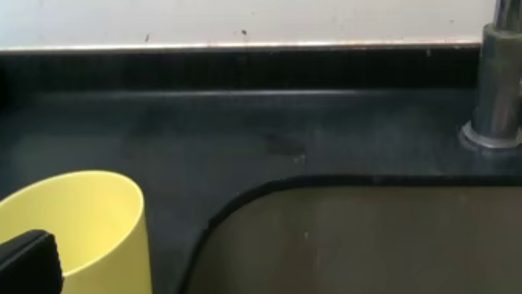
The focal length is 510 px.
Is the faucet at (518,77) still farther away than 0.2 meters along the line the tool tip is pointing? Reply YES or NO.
YES.
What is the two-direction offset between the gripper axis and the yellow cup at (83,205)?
0.122 meters to the left / 0.107 meters down.
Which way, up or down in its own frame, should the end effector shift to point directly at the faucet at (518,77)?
Down.
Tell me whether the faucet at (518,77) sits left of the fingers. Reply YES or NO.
NO.
